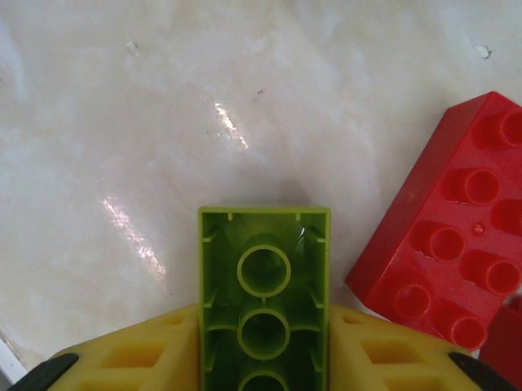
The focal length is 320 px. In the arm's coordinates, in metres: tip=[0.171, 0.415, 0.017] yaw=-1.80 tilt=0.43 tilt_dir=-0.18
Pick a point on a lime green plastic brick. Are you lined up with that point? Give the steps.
Lime green plastic brick: pixel (245, 268)
Spot straight below the gripper: (263, 320)
Offset right in the image ~ -0.005 m
Offset up in the image ~ 0.017 m
Image right, in the arm's axes = (cos(yaw), sin(yaw)) = (cos(-1.80), sin(-1.80)) = (-0.227, -0.974)
Image up, in the arm's axes = (-sin(yaw), cos(yaw)) = (0.974, -0.227)
Move = offset right * image right + offset up * image up = -0.005 * (-0.227, -0.974) + 0.017 * (0.974, -0.227) = (0.018, 0.001) m
Target = tip + move = (0.171, 0.415) + (0.018, 0.001) = (0.189, 0.416) m
Distance to move = sqrt(0.018**2 + 0.001**2) = 0.018 m
Lined up (within 0.02 m)? 0.018 < 0.02, so yes
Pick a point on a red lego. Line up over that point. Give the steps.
Red lego: pixel (437, 268)
Spot straight below the gripper: (263, 320)
Offset right in the image ~ 0.045 m
Offset up in the image ~ 0.017 m
Image right, in the arm's axes = (cos(yaw), sin(yaw)) = (cos(-1.80), sin(-1.80)) = (-0.227, -0.974)
Image up, in the arm's axes = (-sin(yaw), cos(yaw)) = (0.974, -0.227)
Move = offset right * image right + offset up * image up = 0.045 * (-0.227, -0.974) + 0.017 * (0.974, -0.227) = (0.006, -0.048) m
Target = tip + move = (0.171, 0.415) + (0.006, -0.048) = (0.177, 0.367) m
Distance to move = sqrt(0.006**2 + (-0.048)**2) = 0.048 m
Lined up before moving (within 0.02 m)? 0.048 >= 0.02, so no
